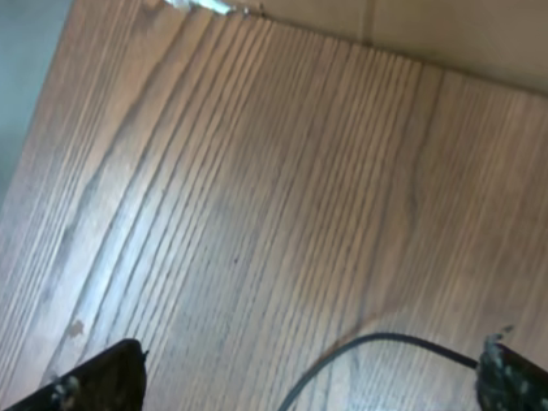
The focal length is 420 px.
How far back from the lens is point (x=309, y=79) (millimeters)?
266 mm or so.

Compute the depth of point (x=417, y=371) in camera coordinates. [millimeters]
The camera is 241 mm from point (x=417, y=371).

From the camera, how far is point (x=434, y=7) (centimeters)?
It's 20.5 cm away.

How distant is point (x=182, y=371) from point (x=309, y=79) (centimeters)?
I get 20.1 cm.

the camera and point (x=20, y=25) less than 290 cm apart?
Yes

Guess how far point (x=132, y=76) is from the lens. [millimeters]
It's roughly 292 mm from the lens.

